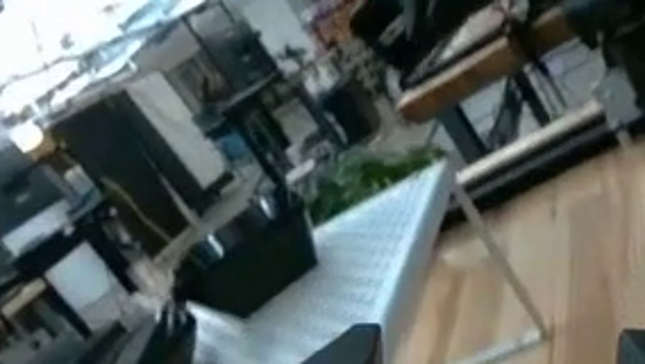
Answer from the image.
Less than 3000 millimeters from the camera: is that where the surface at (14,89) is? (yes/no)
No

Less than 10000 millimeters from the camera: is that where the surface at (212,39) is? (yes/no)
Yes

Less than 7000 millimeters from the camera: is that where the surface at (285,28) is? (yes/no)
Yes

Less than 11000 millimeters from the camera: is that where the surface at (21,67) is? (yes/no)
Yes

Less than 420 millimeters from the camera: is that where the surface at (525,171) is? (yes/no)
No

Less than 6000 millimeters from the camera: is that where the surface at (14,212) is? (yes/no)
Yes

